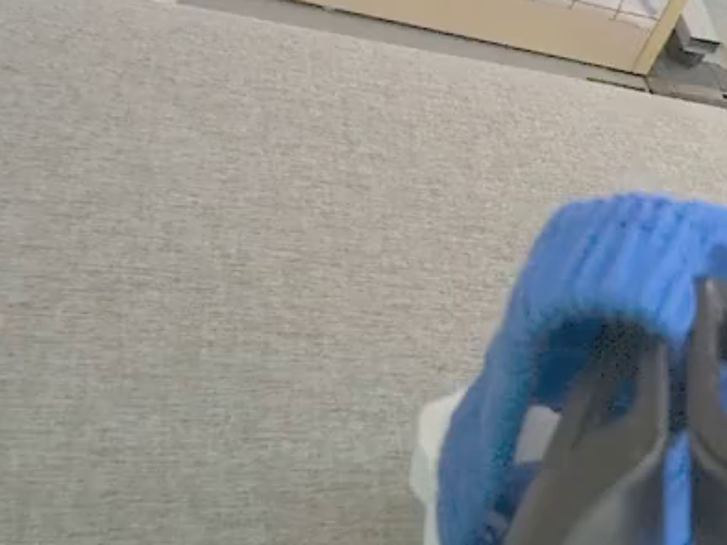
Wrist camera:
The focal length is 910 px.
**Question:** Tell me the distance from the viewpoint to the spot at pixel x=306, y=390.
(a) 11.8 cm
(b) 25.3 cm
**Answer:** b

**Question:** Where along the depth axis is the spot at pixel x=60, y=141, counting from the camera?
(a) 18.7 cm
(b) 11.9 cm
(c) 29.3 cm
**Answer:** c

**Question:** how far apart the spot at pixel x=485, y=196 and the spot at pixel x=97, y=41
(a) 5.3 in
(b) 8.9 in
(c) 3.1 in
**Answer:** a

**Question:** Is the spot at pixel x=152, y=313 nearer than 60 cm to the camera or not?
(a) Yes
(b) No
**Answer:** a

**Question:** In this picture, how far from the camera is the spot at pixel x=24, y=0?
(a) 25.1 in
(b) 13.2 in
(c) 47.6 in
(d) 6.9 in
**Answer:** b

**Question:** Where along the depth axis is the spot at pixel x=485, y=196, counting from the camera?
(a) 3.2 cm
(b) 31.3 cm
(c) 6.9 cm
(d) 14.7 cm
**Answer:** b

